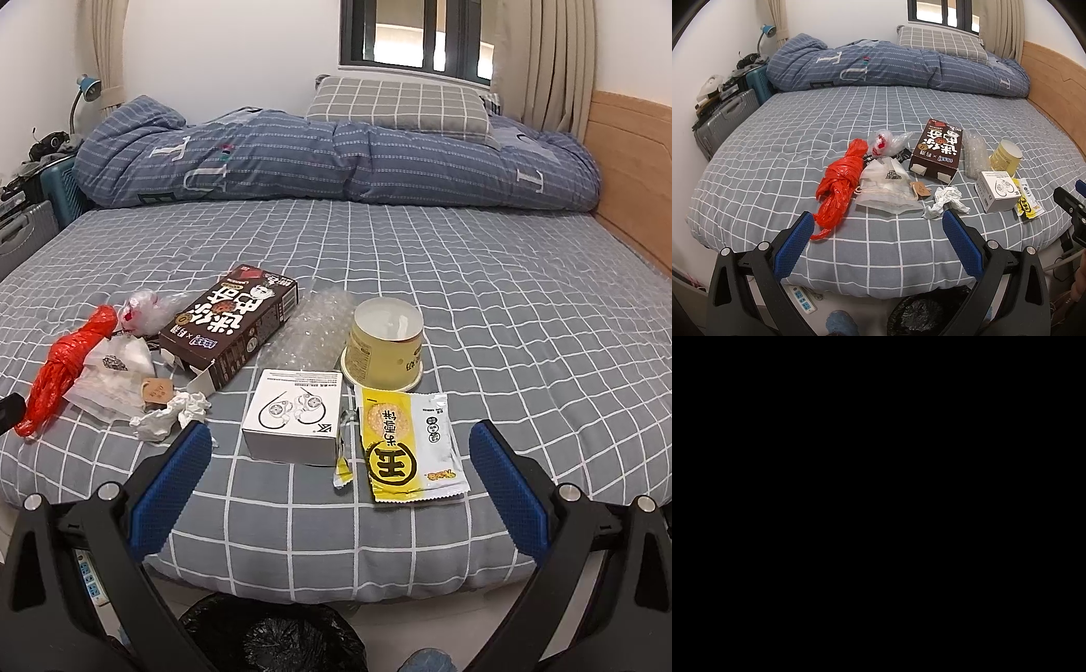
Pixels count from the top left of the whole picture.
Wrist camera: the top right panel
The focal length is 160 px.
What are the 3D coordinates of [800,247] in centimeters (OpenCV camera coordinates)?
(-4.9, 5.0, 8.4)

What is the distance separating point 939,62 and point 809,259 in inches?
37.52

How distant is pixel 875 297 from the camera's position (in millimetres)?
187

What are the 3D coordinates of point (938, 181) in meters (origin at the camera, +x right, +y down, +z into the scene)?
(0.119, 0.023, 0.295)

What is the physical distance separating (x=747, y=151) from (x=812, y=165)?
11.20 inches

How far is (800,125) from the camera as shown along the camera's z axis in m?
0.483

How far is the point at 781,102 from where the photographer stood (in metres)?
0.707

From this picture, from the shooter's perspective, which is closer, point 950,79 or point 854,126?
point 854,126

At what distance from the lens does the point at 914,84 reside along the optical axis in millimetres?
752

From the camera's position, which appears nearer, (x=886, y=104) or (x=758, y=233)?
(x=758, y=233)

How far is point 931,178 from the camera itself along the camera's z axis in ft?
0.992

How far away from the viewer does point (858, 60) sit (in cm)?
68.6

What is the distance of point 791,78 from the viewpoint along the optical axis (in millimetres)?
761

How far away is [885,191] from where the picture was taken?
0.247m

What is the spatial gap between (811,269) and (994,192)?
1.037 feet

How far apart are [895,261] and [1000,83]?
3.740 ft

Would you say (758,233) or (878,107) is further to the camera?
(878,107)
